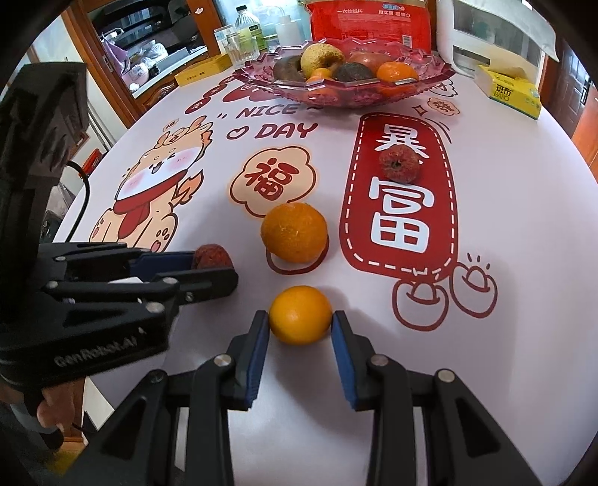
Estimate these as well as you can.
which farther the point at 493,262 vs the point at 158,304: The point at 493,262
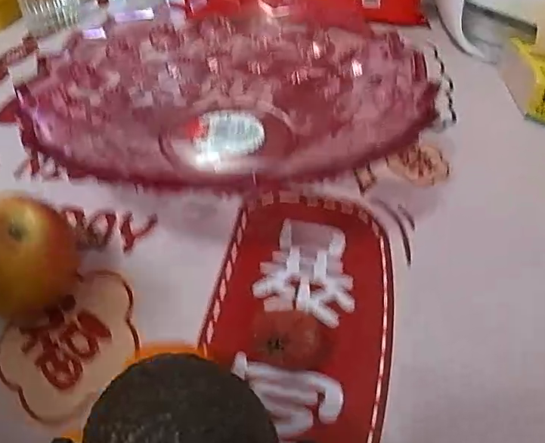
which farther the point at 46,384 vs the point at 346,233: The point at 346,233
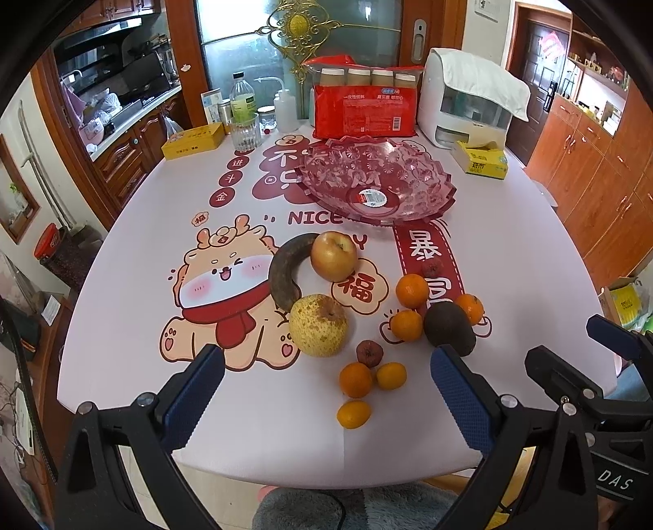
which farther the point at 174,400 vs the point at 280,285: The point at 280,285
